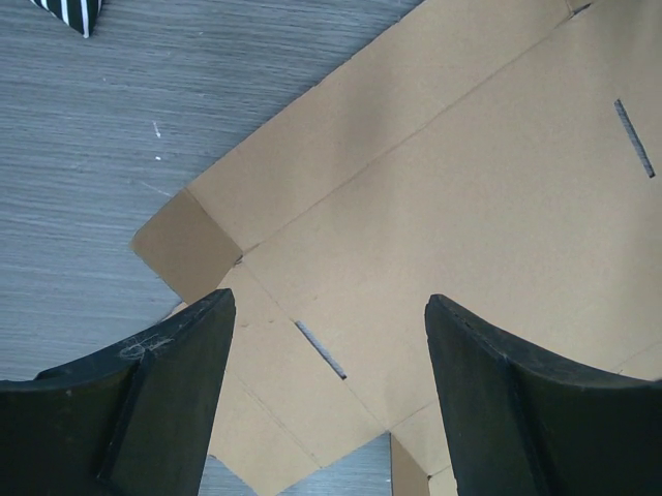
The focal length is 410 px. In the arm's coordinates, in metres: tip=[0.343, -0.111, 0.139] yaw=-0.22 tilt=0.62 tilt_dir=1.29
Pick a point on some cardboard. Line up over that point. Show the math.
Cardboard: pixel (460, 164)
Spot straight below the gripper: (318, 225)
Gap right in the image ≈ 0.092 m
Gap up in the image ≈ 0.041 m
Image right, in the arm's axes = (cos(yaw), sin(yaw)) = (cos(-0.22), sin(-0.22)) = (0.976, -0.218)
Image up, in the arm's axes = (-sin(yaw), cos(yaw)) = (0.218, 0.976)
Move = gap right × image right + gap up × image up = 0.092 × (0.976, -0.218) + 0.041 × (0.218, 0.976) = (0.099, 0.020) m
New position = tip + move = (0.343, -0.111) + (0.099, 0.020) = (0.442, -0.091) m
Length of the move = √(0.099² + 0.020²) = 0.101 m
Lined up already (within 0.02 m)? 0.101 ≥ 0.02, so no
